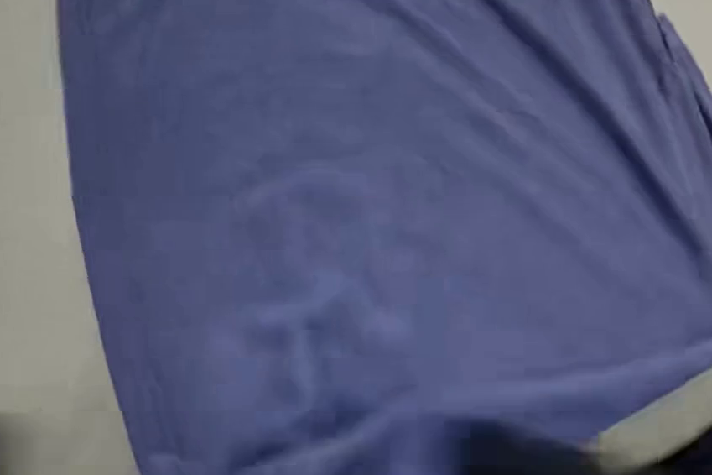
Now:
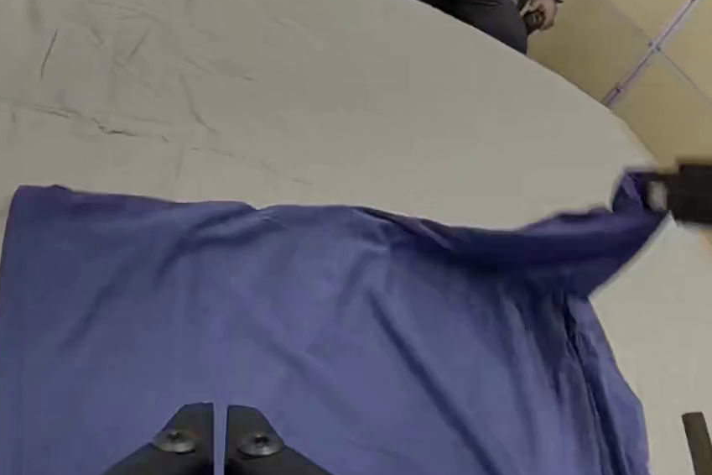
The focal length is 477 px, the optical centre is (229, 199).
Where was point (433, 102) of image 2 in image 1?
out of view
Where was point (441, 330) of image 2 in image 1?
[542, 9]
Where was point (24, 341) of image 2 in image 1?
[95, 13]
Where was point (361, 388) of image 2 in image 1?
[479, 47]
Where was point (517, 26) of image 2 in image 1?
out of view
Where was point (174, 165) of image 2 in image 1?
out of view
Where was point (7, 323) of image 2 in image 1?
[72, 0]
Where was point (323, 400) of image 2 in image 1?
[442, 52]
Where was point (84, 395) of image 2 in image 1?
[173, 51]
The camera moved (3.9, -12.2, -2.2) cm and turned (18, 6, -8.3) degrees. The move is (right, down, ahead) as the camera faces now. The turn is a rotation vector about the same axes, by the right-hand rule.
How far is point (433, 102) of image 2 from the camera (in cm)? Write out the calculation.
Match in image 1: out of view, so can't triangulate
Estimated depth ≈ 65.3 cm
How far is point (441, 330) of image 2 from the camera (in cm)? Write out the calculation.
Match in image 1: (542, 9)
Lens distortion: too large to triangulate
Estimated depth ≈ 37.0 cm
